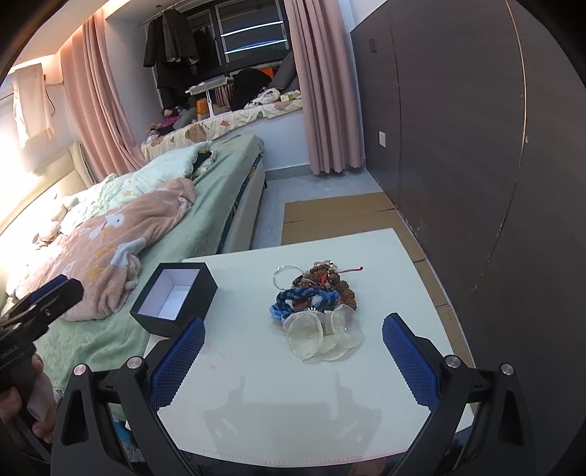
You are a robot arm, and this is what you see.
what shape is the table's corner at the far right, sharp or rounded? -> fairly sharp corner
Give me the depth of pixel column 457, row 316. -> 654 millimeters.
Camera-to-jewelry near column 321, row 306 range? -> 281 millimeters.
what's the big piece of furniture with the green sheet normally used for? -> It's a bed, normally used for sleeping or resting.
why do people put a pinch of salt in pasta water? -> It seasons the pasta while it cooks.
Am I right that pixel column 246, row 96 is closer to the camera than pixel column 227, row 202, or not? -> No.
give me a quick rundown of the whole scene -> A white table holds a small pile of accessories and an open black box, with dark gripper parts around the bottom of the view. Behind it is a room with a bed covered in rumpled bedding, a window with pink curtains and some hanging clothes. A tall dark panelled surface runs along the right side.
